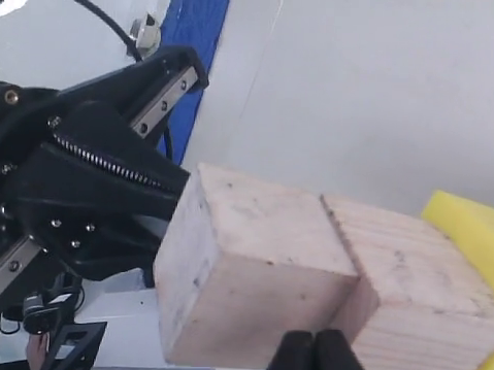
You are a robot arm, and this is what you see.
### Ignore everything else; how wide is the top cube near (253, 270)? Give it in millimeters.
57

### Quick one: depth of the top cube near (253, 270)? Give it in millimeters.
122

